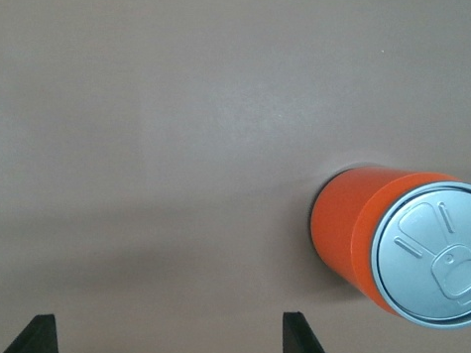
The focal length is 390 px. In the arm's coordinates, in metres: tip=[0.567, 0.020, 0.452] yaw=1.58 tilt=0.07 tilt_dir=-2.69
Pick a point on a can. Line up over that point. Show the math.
Can: at (418, 239)
Going straight down, the gripper lands at: (194, 201)
Gap right in the picture ~ 0.249 m
Gap up in the picture ~ -0.024 m
Picture right, in the arm's axes = (cos(yaw), sin(yaw)) = (cos(1.58), sin(1.58)) = (-0.009, 1.000)
Picture up, in the arm's axes = (-sin(yaw), cos(yaw)) = (-1.000, -0.009)
Move = gap right * picture right + gap up * picture up = 0.249 * (-0.009, 1.000) + (-0.024) * (-1.000, -0.009) = (0.022, 0.249) m
Target = tip + move = (0.567, 0.020) + (0.022, 0.249) = (0.589, 0.269) m
Length of the move = sqrt(0.022**2 + 0.249**2) = 0.250 m
Lined up before the move (within 0.02 m)? 0.250 >= 0.02, so no
